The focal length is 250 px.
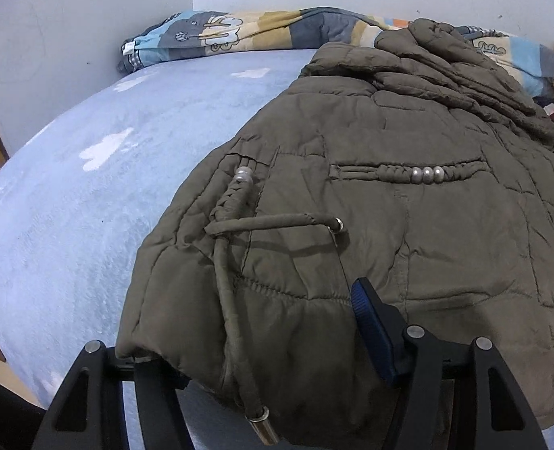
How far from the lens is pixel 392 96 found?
8.69 inches

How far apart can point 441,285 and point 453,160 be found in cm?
10.9

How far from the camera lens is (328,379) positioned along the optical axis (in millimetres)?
82

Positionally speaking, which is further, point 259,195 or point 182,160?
point 182,160

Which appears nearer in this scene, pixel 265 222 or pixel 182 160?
pixel 265 222

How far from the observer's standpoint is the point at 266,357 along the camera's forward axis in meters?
0.078

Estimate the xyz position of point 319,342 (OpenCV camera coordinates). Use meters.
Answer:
(0.016, 0.046, 0.089)

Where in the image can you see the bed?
(69, 211)

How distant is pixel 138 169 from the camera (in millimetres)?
213

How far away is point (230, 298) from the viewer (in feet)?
0.274

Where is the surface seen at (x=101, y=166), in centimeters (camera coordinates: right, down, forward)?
(-20.4, -6.6, 22.9)

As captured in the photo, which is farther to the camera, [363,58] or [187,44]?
[187,44]

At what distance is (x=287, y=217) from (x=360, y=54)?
0.893 feet

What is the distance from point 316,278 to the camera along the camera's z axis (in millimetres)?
105

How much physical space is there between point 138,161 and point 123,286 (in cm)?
14.8

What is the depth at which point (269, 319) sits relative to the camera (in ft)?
0.287

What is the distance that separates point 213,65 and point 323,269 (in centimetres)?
58.0

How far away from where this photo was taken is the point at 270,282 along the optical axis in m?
0.098
